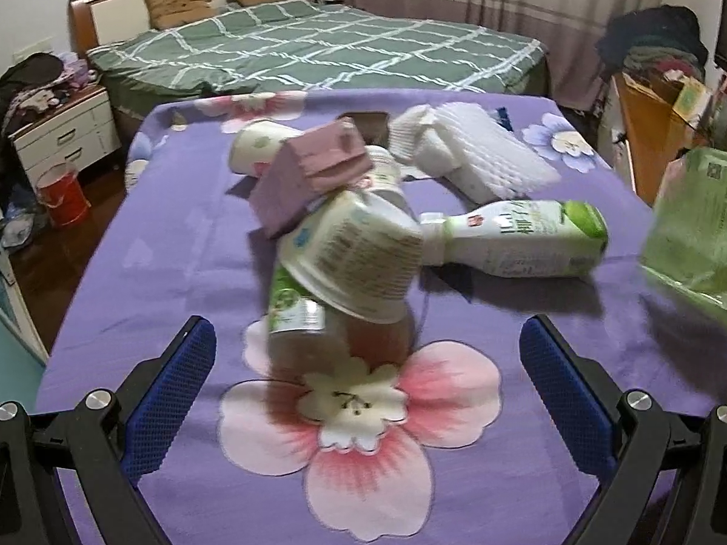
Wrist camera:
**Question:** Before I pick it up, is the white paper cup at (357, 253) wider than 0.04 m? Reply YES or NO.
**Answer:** YES.

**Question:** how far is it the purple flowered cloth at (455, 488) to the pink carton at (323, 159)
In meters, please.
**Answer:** Looks like 0.203 m.

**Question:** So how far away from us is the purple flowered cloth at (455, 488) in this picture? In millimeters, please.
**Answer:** 159 mm or so.

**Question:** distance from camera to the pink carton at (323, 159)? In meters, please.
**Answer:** Depth: 0.217 m.

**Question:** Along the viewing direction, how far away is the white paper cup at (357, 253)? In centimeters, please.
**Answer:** I'd say 20.4 cm.

